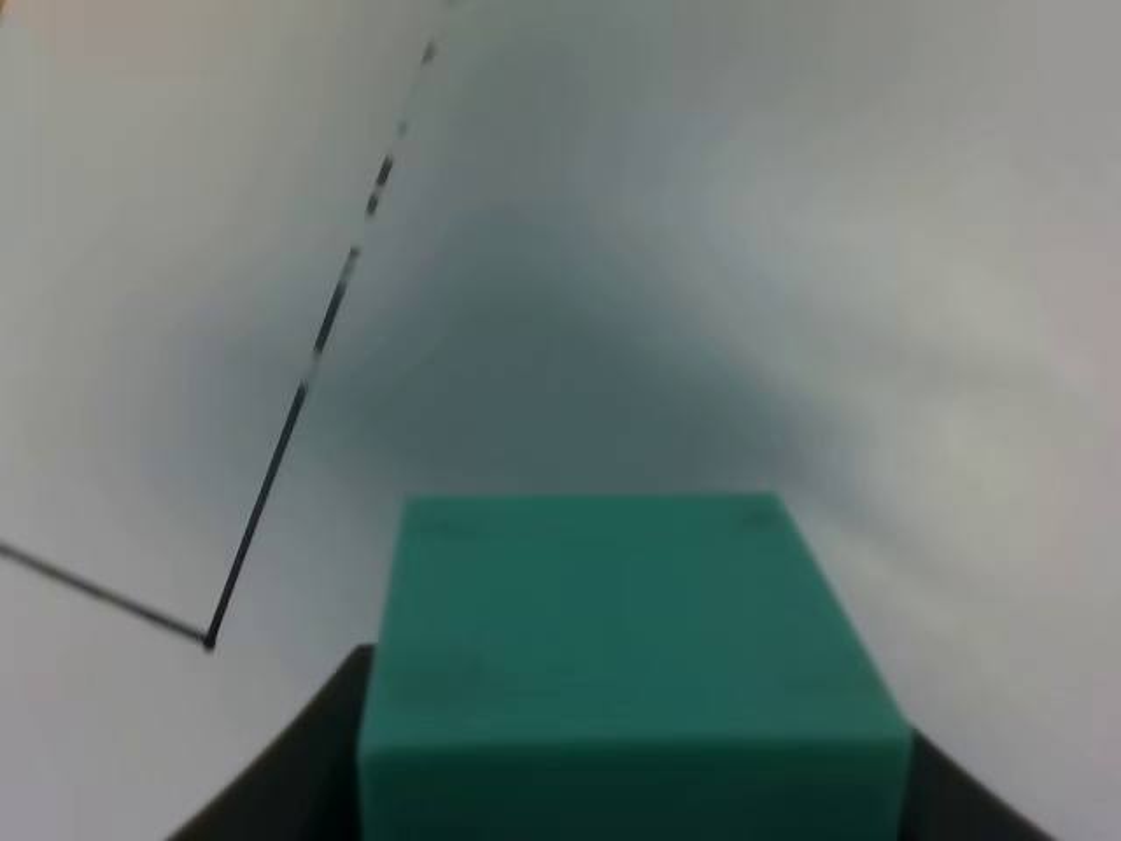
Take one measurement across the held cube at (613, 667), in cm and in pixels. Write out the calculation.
Physical span ≈ 5.1 cm
Edge pixels: (373, 667), (873, 667)
Span in the image = 873 - 373 = 500 px
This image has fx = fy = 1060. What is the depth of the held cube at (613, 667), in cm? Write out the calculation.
Distance from the camera = focal length · physical span / span in the image = 1060 · 5.1 / 500 = 10.8 cm
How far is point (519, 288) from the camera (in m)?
0.233
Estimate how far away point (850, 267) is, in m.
0.223
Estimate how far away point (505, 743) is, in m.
0.091
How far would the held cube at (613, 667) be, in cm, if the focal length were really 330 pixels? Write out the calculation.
Distance from the camera = focal length · physical span / span in the image = 330 · 5.1 / 500 = 3.4 cm
